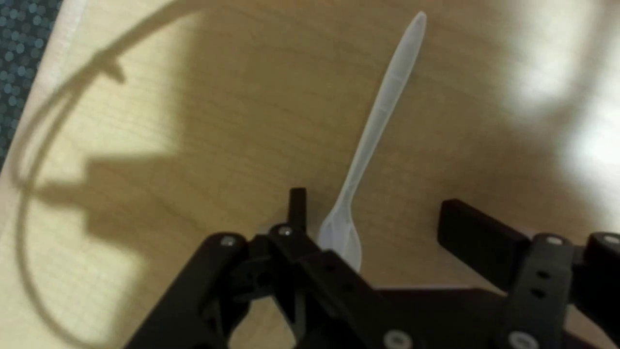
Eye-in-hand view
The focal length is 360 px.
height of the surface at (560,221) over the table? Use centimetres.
0.0 centimetres.
